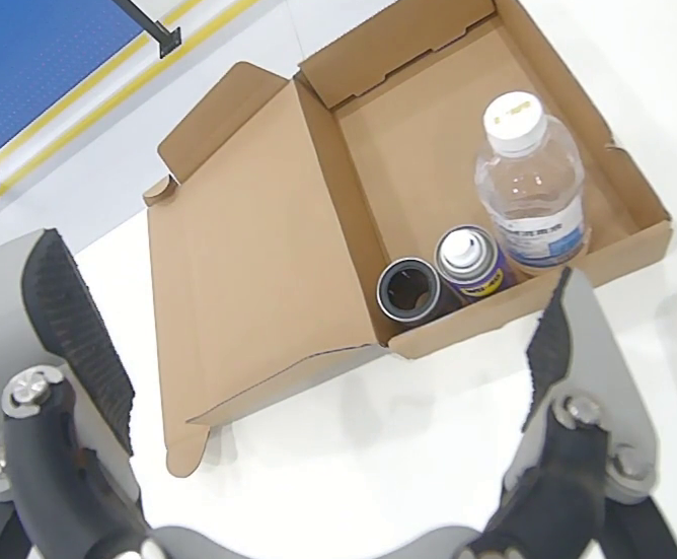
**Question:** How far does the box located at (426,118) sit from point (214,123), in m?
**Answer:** Straight line: 0.237 m.

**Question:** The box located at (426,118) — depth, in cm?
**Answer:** The depth is 49.1 cm.

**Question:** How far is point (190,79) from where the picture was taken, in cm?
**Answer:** The camera is 214.4 cm from point (190,79).

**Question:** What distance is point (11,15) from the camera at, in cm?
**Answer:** 204.5 cm.

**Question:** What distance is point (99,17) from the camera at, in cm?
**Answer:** Around 216.8 cm.

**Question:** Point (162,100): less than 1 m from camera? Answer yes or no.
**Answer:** no

